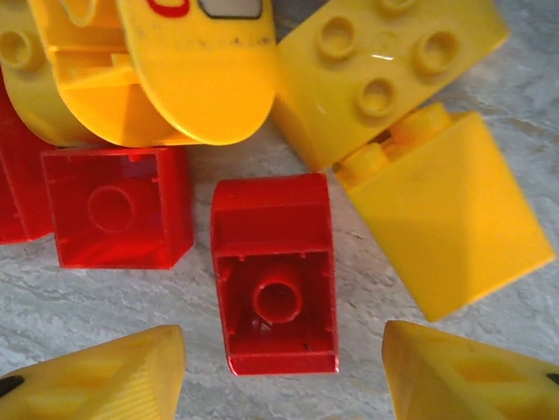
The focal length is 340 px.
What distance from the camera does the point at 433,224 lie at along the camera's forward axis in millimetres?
74

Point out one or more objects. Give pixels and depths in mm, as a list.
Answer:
- red brick [275,280]: 91 mm

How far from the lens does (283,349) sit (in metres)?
0.094

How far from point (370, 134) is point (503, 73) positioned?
4.8 centimetres

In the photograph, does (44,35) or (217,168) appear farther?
(217,168)

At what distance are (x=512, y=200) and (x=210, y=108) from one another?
0.066m

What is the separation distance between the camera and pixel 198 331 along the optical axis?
121 mm

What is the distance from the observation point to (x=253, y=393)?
0.412 feet

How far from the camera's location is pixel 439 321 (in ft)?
0.374

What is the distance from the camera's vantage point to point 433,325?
0.115 meters

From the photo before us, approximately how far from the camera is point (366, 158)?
7.8 centimetres

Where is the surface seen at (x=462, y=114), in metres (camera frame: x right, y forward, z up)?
(0.040, 0.074, 0.021)

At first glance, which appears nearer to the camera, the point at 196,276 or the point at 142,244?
the point at 142,244

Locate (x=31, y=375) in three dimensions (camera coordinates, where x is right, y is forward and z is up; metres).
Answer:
(-0.048, 0.065, -0.032)

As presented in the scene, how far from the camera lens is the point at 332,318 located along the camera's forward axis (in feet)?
0.297

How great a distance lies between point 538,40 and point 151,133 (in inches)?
4.21

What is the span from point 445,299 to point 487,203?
0.024 m

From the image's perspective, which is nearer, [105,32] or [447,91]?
[105,32]
